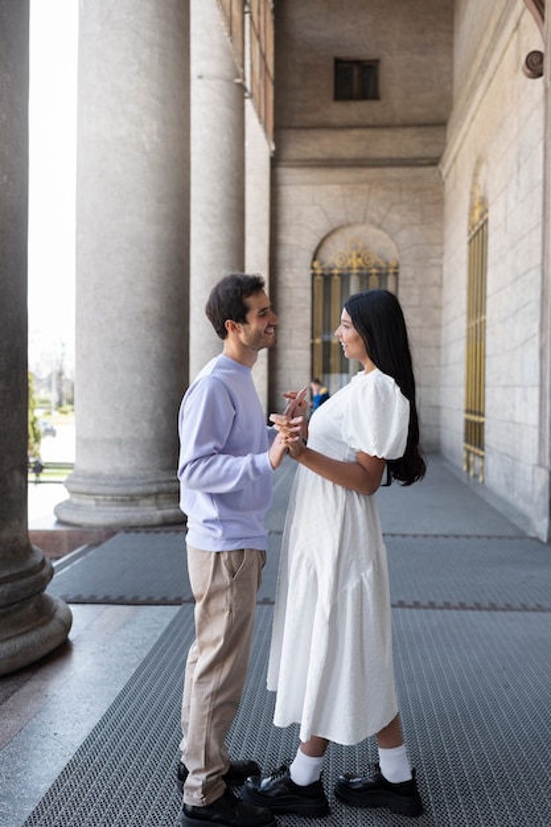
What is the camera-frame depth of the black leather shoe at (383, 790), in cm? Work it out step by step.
Opposite edges: (335, 783), (422, 798)
Real size across the line of sight ≈ 32.7 cm
Apparent size = √((422 − 335)² + (798 − 783)²) = 88 px
Focal length ≈ 840 px
Distance from the camera = focal length × real size ÷ apparent size = 840 × 32.7 ÷ 88 = 312.1 cm
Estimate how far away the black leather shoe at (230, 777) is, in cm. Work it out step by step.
Opposite edges: (175, 776), (260, 774)
Real size across the line of sight ≈ 33.1 cm
Apparent size = √((260 − 175)² + (776 − 774)²) = 85 px
Distance from the camera = focal length × real size ÷ apparent size = 840 × 33.1 ÷ 85 = 327.1 cm
